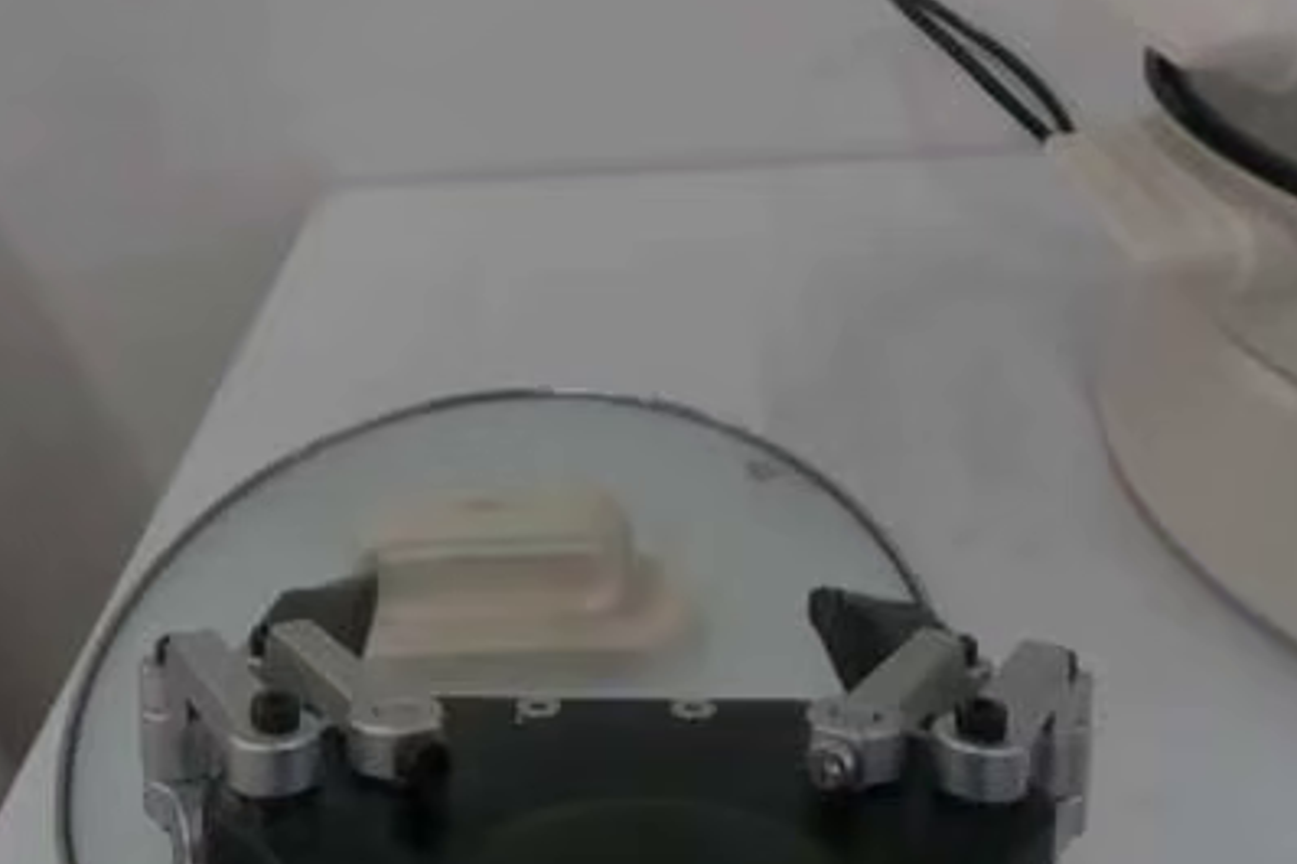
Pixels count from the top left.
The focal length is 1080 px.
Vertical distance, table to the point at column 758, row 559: 0 mm
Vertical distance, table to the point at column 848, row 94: 44 mm
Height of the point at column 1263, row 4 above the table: 197 mm
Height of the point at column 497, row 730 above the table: 173 mm
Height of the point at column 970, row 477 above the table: 0 mm
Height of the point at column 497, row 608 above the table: 32 mm
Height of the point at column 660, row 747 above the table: 174 mm
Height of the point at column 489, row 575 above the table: 42 mm
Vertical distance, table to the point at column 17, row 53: 93 mm
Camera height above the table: 290 mm
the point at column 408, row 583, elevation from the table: 41 mm
